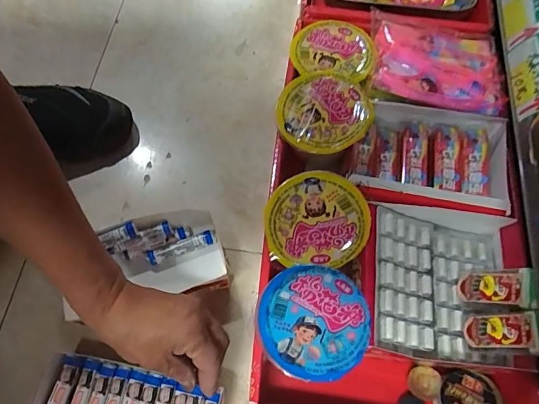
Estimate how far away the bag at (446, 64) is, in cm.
44.0
